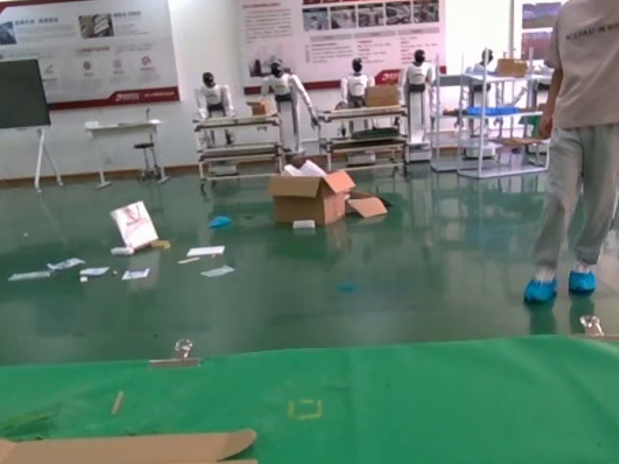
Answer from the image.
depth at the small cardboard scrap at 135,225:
400.9 centimeters
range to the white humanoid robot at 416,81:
698.2 centimeters
